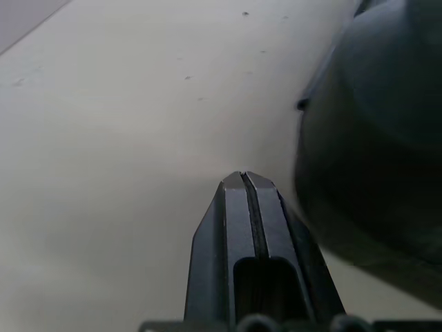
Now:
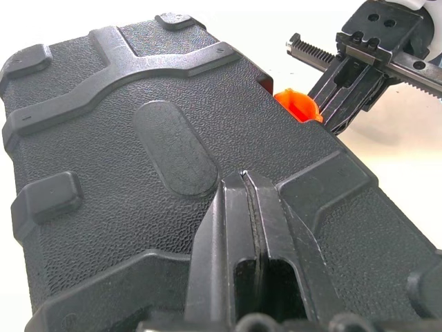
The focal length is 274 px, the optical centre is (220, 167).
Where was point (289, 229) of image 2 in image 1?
on the gripper
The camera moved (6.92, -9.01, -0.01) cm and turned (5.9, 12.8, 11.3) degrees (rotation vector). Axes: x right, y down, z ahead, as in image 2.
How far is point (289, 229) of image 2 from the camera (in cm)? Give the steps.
Match in image 1: it moves with the camera, so can't triangulate
Depth by eye ≈ 6.5 cm
